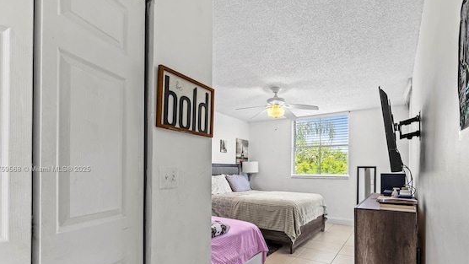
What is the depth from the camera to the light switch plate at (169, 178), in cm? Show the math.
Opposite edges: (168, 166), (168, 189)
Actual size across the view ≈ 11.8 cm
Apparent size = 189 − 166 = 23 px
Focal length ≈ 250 px
Depth = focal length × actual size ÷ apparent size = 250 × 11.8 ÷ 23 = 128.3 cm
